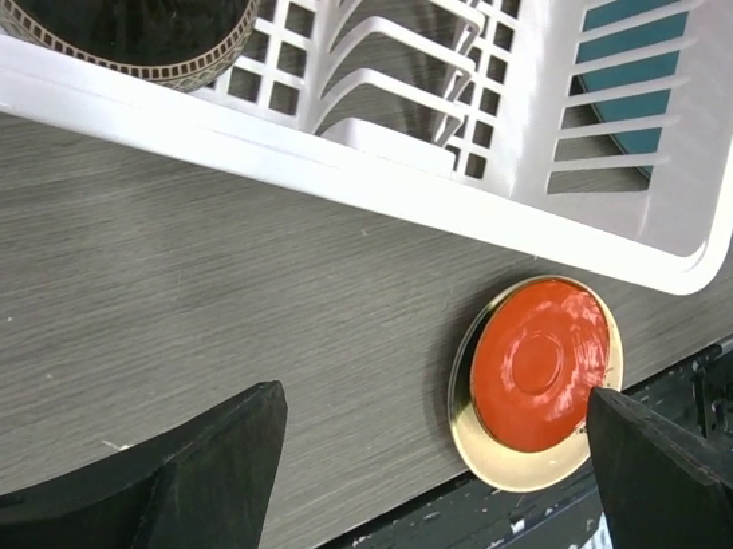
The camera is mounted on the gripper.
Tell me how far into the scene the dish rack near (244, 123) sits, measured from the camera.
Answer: 15.3 cm
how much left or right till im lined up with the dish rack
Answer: left: 5.0 cm
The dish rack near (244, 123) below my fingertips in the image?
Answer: no
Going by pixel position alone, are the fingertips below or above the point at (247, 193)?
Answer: below
